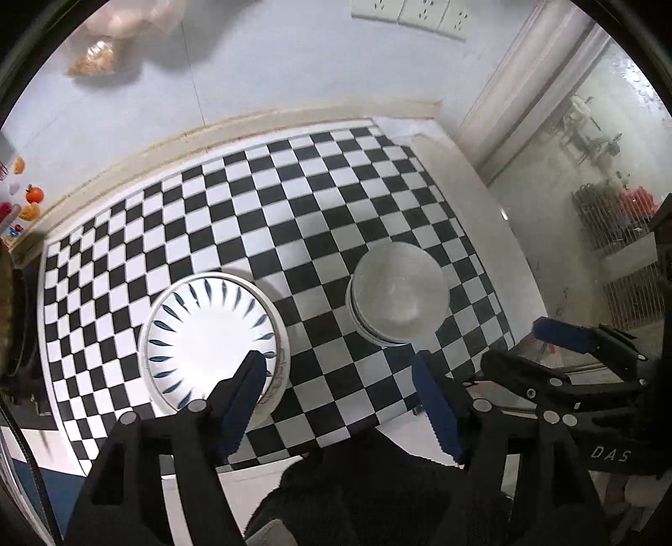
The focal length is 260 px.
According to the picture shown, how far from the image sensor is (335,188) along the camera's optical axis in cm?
40.6

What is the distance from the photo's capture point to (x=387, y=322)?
27.9cm

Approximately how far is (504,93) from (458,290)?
0.436 m

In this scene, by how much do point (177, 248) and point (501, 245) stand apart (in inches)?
22.65

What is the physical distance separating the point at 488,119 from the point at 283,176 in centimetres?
46.5

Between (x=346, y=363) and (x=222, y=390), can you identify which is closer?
(x=222, y=390)

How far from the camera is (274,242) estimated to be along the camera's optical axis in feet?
1.187

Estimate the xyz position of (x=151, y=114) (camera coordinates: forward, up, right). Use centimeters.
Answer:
(27.8, 29.1, -31.7)

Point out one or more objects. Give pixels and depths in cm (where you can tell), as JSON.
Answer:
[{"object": "wall", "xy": [252, 63]}, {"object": "checkered mat", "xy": [269, 219], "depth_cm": 37.2}, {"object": "glass door", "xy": [609, 189]}]

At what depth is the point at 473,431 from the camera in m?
0.063

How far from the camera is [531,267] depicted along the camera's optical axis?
0.530 meters

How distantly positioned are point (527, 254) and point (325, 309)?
0.551m

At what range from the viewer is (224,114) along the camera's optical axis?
1.192ft

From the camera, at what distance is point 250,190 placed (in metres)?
0.384

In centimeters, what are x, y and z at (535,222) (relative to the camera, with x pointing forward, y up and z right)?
(47.6, 15.0, 48.0)

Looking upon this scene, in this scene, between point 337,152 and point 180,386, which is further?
point 337,152

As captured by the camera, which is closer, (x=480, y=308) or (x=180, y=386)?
(x=180, y=386)

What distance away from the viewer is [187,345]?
0.285 m
